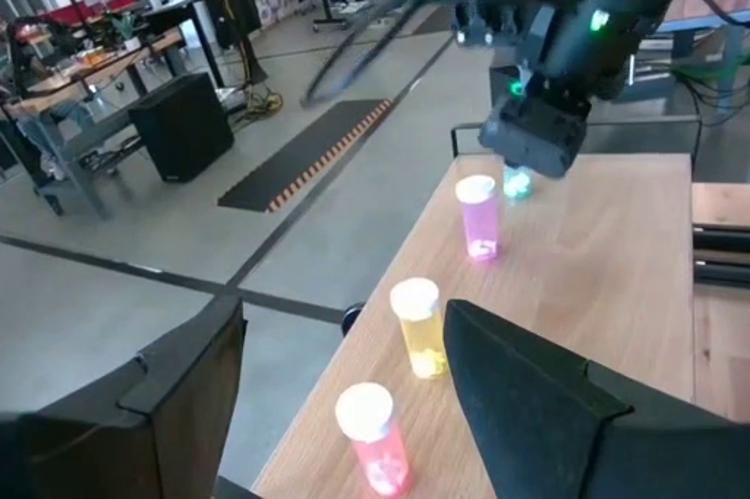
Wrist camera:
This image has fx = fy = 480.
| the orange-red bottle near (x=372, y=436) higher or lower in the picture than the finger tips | Lower |
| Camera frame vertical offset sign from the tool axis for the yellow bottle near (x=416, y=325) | Down |
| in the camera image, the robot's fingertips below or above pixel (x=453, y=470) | Above |
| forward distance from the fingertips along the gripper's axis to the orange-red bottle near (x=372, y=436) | 7.0 cm |
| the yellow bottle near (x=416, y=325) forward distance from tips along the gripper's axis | 13.5 cm |
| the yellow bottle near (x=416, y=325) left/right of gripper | Right |
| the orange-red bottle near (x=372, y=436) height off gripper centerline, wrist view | 9.8 cm down |
